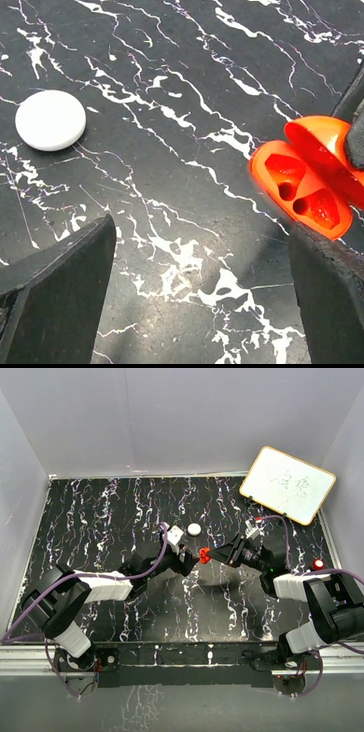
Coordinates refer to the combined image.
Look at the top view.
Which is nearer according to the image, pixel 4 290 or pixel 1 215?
pixel 4 290

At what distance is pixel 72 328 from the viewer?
107 mm

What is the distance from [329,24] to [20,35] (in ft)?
0.984

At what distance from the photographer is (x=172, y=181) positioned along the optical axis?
0.898 ft

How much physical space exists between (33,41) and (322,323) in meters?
0.330

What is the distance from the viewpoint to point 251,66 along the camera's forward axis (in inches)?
13.12

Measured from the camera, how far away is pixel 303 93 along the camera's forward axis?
1.057 ft

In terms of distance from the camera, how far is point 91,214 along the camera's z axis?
0.259 m

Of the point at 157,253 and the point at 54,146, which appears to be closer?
the point at 157,253

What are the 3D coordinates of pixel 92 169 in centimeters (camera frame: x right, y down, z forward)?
(-6.6, -0.9, 27.5)

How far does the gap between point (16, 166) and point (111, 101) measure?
0.090 m

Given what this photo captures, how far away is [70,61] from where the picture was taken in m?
0.323

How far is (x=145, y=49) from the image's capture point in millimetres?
335

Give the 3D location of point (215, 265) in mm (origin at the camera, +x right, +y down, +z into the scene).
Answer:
(23, 56, 246)

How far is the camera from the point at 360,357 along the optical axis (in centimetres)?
7.8

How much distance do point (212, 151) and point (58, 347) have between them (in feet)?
0.689

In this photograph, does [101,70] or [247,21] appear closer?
[101,70]

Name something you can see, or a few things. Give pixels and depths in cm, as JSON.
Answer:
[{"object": "open red charging case", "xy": [314, 177], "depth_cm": 14.4}, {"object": "white disc", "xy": [50, 119], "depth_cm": 27.5}]
